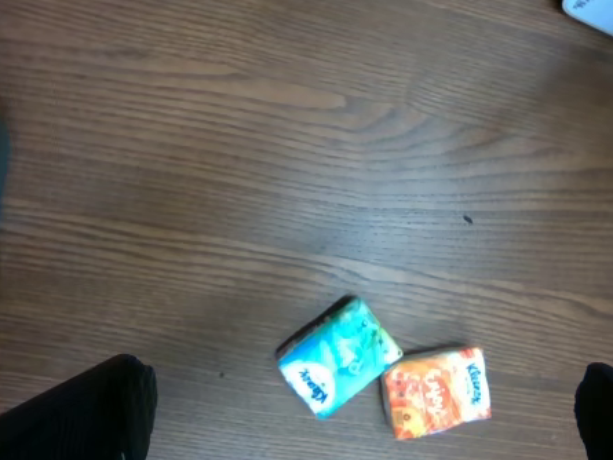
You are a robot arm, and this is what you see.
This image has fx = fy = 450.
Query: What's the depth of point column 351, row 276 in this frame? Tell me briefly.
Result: Depth: 0.339m.
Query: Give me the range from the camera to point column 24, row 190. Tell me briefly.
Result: 0.330m.
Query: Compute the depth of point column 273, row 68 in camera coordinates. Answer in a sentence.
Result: It's 0.339m away.
